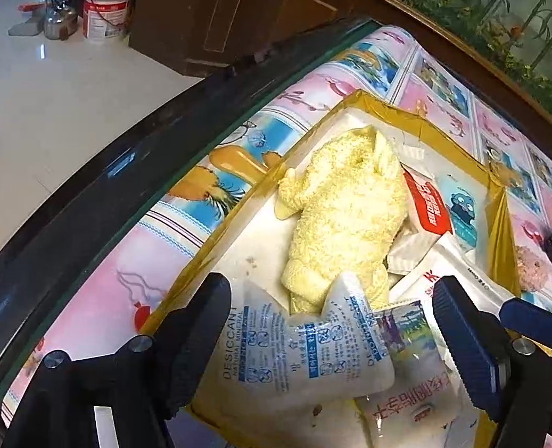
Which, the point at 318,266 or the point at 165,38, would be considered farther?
the point at 165,38

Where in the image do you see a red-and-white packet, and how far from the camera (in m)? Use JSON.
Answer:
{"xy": [428, 208], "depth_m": 0.220}

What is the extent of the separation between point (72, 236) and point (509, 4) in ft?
5.024

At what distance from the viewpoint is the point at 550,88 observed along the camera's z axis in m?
0.987

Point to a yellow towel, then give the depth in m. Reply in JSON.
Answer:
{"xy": [346, 213], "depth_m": 0.179}

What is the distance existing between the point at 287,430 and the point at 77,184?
0.191 metres

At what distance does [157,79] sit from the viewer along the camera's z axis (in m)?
1.408

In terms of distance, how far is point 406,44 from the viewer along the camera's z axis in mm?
519

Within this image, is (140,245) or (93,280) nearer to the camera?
(93,280)

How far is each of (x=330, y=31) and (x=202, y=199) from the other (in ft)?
1.334

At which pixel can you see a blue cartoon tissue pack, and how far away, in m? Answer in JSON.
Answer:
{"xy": [464, 215], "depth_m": 0.259}

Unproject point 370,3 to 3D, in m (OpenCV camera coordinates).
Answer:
(0.348, -0.879, 1.058)

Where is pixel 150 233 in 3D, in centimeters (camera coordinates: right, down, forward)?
(-7.4, 0.6, 18.3)

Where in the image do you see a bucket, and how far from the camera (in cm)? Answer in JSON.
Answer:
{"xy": [108, 10], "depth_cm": 127.2}

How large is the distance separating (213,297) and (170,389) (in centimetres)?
4.0

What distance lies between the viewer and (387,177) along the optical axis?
0.187 metres

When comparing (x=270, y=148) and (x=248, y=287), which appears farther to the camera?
(x=270, y=148)

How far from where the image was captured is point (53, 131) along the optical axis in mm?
1057

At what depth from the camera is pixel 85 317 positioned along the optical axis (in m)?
0.144

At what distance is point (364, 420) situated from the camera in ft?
0.508

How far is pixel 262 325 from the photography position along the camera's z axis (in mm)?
152
